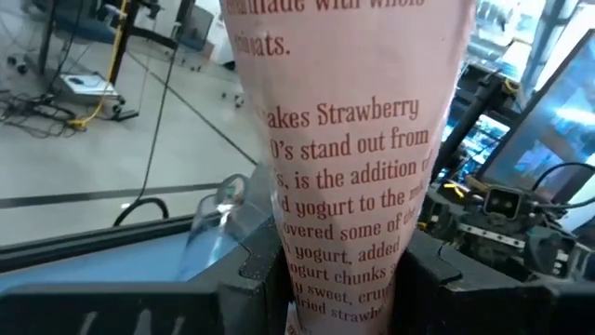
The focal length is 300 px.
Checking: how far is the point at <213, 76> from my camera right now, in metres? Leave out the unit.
5.12

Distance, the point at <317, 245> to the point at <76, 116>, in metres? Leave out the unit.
2.68

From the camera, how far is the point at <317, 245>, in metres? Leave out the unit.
0.07

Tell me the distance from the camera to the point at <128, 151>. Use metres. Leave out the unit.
2.15

